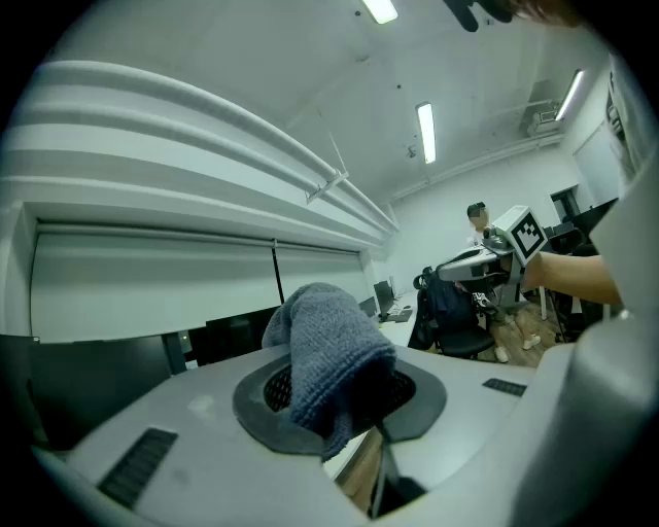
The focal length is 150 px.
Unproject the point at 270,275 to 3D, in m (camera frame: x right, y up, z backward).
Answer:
(-0.505, -0.106, -1.248)

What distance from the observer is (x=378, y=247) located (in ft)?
10.410

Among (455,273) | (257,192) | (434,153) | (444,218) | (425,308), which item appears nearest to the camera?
(455,273)

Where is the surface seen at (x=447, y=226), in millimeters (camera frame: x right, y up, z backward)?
(2310, 711, -2628)

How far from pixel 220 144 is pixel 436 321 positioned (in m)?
2.057

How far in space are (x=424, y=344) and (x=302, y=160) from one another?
1.944 m

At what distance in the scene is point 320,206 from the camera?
161.2 centimetres

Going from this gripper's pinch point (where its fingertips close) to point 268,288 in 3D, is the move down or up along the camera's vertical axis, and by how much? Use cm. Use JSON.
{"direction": "down", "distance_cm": 15.7}

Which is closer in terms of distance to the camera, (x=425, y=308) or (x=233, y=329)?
(x=233, y=329)

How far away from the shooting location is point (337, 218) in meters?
1.820

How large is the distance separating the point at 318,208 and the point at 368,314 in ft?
4.415

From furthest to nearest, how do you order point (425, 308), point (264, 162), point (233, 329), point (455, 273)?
1. point (425, 308)
2. point (264, 162)
3. point (233, 329)
4. point (455, 273)

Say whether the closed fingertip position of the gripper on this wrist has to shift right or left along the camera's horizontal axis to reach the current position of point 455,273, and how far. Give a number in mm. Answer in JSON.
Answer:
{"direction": "right", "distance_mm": 198}

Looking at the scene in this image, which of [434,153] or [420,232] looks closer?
[434,153]

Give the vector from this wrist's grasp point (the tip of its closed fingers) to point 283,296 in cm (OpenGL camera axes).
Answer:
(-41.3, -24.2, -118.1)

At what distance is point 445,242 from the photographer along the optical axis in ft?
8.690

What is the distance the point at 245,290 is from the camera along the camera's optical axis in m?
1.040

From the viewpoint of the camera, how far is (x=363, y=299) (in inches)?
96.32

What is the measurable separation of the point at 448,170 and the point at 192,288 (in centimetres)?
421.1

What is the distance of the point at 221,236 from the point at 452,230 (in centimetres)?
357.1

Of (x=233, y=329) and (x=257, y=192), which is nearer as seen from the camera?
(x=233, y=329)

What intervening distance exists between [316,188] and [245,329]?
1.070 metres

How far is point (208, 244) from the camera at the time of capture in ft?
2.972

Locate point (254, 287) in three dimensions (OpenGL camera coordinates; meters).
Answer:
(-0.576, -0.190, -1.105)

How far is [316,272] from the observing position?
1732 millimetres

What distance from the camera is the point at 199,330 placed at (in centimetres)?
71.7

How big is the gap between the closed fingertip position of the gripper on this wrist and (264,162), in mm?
1008
